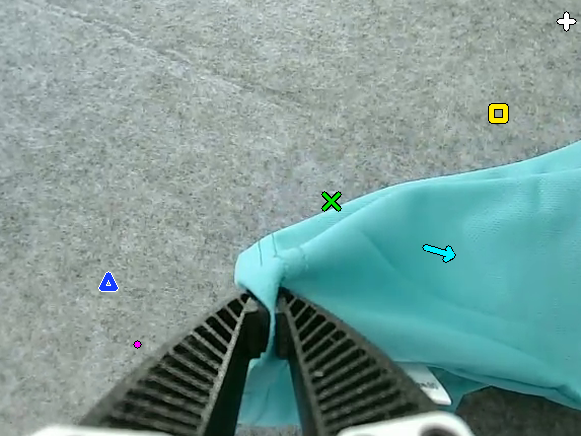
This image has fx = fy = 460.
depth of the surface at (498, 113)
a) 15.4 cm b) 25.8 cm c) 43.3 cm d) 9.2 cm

b

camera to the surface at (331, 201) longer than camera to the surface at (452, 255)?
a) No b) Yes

b

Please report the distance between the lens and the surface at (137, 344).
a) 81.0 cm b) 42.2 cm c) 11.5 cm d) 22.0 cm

d

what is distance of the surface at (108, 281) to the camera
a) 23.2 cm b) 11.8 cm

a

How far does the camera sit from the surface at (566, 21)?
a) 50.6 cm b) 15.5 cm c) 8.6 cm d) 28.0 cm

d

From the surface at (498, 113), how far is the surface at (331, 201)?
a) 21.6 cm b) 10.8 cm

b

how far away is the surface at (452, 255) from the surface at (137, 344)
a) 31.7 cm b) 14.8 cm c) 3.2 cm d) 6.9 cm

b

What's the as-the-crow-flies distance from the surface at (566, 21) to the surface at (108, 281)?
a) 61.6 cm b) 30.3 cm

b

